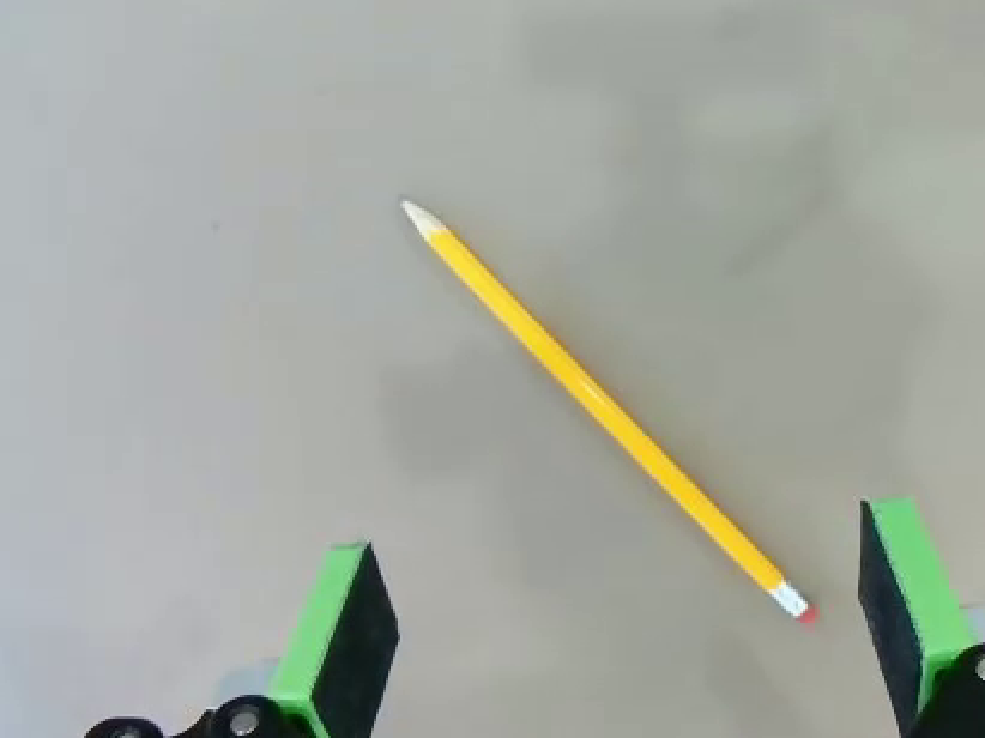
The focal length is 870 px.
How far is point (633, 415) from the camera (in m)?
0.27
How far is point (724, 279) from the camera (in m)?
0.26
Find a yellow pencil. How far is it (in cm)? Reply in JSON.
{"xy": [597, 401], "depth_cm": 26.2}
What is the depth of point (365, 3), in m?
0.26
